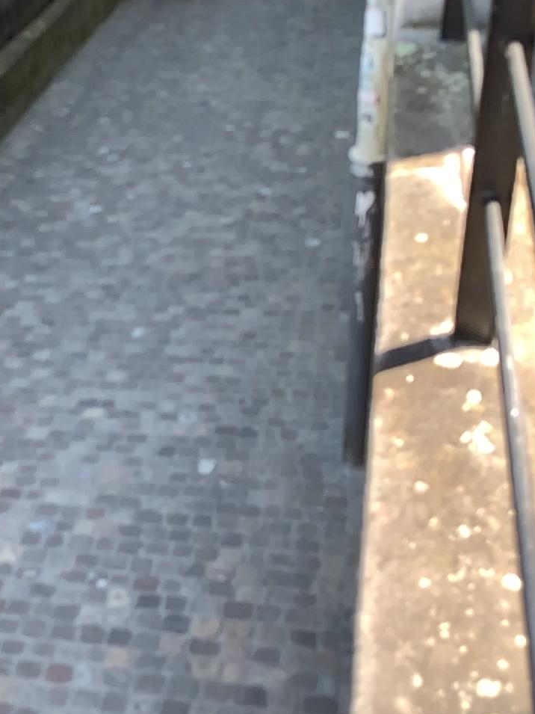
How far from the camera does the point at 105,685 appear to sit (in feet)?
12.6

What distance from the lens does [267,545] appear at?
14.9 feet

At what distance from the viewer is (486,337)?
2.39m

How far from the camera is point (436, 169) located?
9.90 feet

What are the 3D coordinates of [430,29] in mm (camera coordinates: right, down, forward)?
(540, -1085, 3893)

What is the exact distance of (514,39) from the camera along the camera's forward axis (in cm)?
199

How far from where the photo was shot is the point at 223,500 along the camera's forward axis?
15.8 ft

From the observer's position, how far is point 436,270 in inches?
101

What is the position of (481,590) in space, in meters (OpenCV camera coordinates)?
(0.32, 0.35, 1.82)

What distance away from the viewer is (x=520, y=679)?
168cm

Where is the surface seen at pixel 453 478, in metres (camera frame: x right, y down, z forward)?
(0.31, 0.20, 2.02)

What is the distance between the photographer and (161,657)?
3.98m
